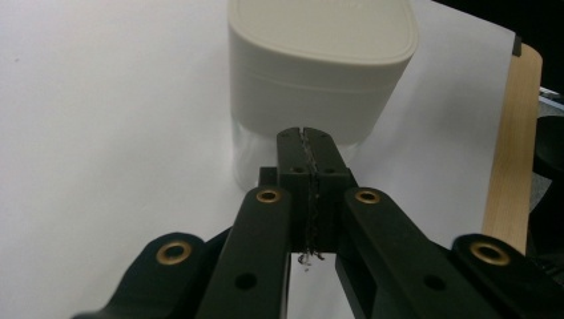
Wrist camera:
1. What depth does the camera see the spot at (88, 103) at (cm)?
21.9
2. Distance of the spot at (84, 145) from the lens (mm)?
199
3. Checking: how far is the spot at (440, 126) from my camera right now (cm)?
25.0
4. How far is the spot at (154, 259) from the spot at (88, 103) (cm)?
21.2
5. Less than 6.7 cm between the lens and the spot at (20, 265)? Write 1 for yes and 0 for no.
0
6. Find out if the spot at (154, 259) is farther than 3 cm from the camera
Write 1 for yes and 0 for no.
1
